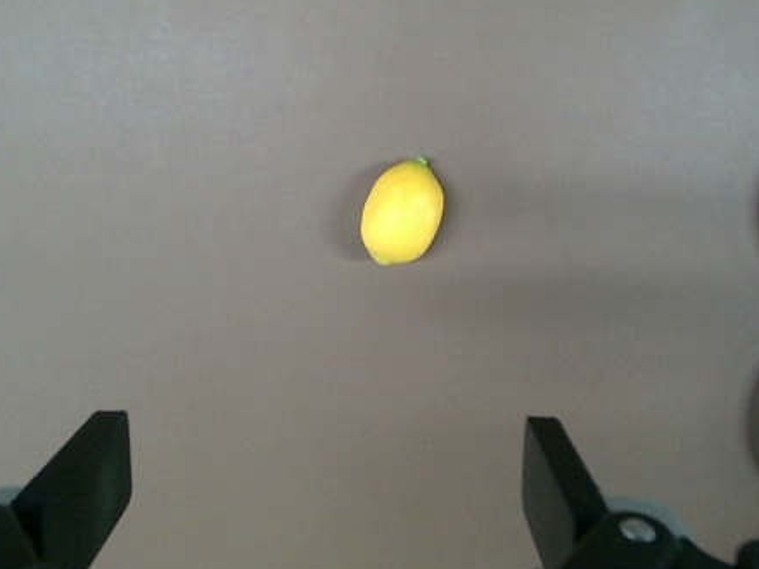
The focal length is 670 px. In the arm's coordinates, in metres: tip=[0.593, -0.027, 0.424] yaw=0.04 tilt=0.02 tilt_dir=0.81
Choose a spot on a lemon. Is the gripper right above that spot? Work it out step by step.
Lemon: pixel (401, 218)
Going straight down, the gripper lands at: (351, 231)
Gap right in the picture ≈ 0.041 m
Gap up in the picture ≈ 0.017 m
Picture right, in the arm's axes = (cos(yaw), sin(yaw)) = (cos(0.04), sin(0.04)) = (0.999, 0.040)
Picture up, in the arm's axes = (-sin(yaw), cos(yaw)) = (-0.040, 0.999)
Move = gap right × picture right + gap up × picture up = 0.041 × (0.999, 0.040) + 0.017 × (-0.040, 0.999) = (0.040, 0.019) m
Target = tip + move = (0.593, -0.027) + (0.040, 0.019) = (0.633, -0.008) m
Distance to move = √(0.040² + 0.019²) = 0.044 m
Lined up (within 0.02 m)? 0.044 ≥ 0.02, so no
